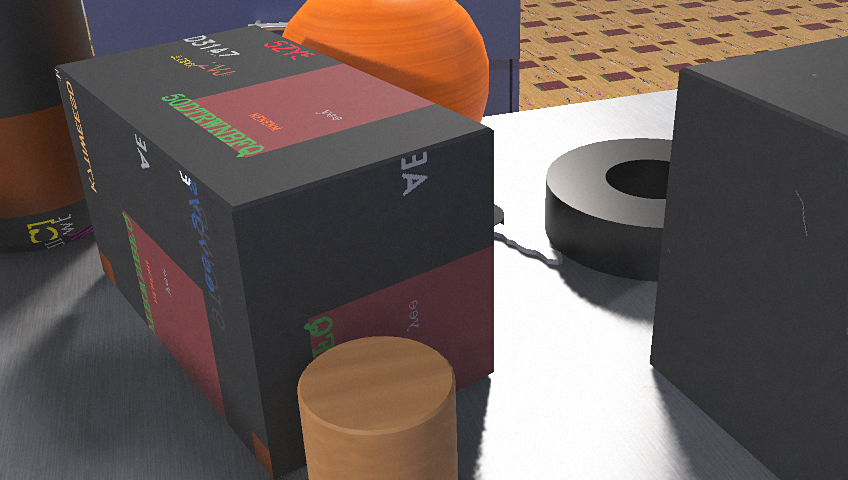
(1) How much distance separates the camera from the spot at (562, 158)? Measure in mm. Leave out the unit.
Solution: 319
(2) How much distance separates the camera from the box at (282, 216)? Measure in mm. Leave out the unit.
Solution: 181
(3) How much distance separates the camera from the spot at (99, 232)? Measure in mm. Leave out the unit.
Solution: 283
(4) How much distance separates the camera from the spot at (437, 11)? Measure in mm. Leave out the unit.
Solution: 315
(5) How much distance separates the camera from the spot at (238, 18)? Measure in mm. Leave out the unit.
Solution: 1332
